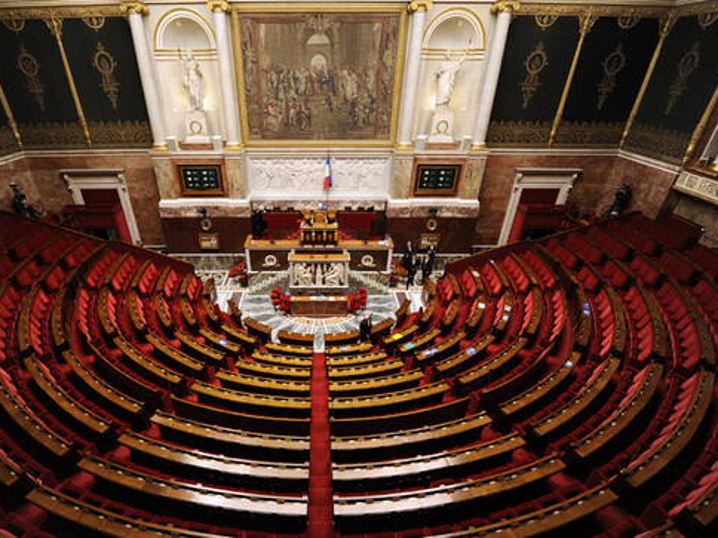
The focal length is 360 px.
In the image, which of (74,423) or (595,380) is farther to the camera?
(595,380)

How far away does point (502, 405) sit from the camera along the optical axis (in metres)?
5.80

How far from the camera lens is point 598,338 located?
7.60 m

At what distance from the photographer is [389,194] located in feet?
46.3

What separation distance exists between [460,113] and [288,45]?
20.8 feet

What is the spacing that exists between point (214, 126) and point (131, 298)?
7.24 metres

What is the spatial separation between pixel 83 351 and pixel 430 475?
6.64 m

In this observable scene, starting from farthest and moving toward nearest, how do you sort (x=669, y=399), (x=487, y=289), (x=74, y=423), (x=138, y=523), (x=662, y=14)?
(x=662, y=14) → (x=487, y=289) → (x=669, y=399) → (x=74, y=423) → (x=138, y=523)

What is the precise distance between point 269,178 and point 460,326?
8783 mm

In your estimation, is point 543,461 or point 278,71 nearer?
point 543,461

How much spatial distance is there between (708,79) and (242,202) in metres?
14.4

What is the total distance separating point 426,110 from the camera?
13148 mm

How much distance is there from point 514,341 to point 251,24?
11.9 meters

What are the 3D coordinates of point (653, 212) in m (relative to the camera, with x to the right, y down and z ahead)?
(9.35, -1.83, 13.06)

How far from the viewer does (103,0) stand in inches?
404

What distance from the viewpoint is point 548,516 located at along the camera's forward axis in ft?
13.3

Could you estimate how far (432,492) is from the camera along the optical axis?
14.4 feet

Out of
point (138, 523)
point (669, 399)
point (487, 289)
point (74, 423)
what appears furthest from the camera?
point (487, 289)

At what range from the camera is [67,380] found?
5.64 meters

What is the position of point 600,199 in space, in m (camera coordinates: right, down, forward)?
(9.02, -2.68, 15.18)

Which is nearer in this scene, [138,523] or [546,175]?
[138,523]

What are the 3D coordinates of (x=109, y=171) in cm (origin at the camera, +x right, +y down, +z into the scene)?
(-931, -364, 1239)

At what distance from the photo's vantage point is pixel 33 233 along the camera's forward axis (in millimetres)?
9629
